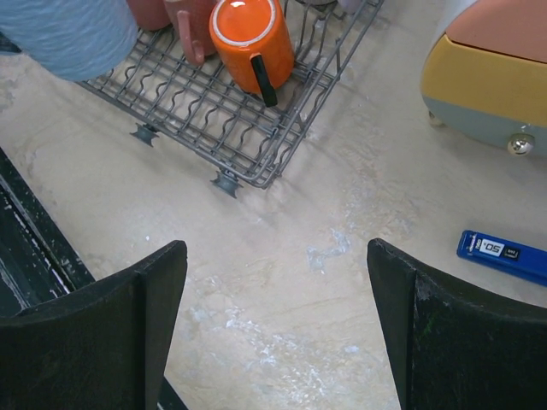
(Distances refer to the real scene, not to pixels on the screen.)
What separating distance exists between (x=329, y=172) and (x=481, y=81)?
19.1 cm

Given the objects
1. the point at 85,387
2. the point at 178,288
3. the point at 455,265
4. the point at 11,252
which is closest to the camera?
the point at 85,387

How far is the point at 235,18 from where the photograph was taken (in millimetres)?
361

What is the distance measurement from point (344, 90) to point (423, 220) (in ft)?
0.62

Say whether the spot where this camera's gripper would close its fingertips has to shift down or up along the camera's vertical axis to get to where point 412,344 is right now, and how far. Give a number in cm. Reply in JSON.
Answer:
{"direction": "down", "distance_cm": 2.5}

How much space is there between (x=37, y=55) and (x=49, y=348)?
0.964 feet

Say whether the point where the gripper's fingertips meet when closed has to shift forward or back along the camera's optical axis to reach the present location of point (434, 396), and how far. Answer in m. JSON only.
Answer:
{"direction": "back", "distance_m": 0.061}

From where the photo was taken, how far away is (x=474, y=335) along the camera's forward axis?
0.223ft

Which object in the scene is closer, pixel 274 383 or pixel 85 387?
pixel 85 387

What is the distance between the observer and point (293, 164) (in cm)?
42.7

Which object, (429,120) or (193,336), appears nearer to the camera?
(429,120)

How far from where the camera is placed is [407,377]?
0.10 meters

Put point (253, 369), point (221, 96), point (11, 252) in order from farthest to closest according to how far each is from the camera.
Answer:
1. point (11, 252)
2. point (221, 96)
3. point (253, 369)

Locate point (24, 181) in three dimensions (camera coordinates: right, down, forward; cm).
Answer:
(-38.9, -4.3, 50.6)

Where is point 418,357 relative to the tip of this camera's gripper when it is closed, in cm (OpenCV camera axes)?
(4.1, 2.7, -5.4)

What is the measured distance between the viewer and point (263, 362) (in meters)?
0.41

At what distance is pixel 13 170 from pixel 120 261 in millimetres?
241

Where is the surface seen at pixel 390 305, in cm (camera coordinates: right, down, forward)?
(4.0, 3.4, 12.0)

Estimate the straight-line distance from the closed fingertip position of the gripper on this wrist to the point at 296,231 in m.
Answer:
0.27

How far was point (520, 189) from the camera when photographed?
1.227 ft

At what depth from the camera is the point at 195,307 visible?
1.415 feet

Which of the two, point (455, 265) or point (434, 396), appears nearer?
point (434, 396)

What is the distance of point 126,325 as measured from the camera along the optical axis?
0.297 ft

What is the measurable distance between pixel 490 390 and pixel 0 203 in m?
0.64

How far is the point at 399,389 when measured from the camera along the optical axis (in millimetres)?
113

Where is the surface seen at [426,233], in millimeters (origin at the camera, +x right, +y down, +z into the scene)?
(171, 28, 388)

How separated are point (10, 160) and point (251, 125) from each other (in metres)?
0.39
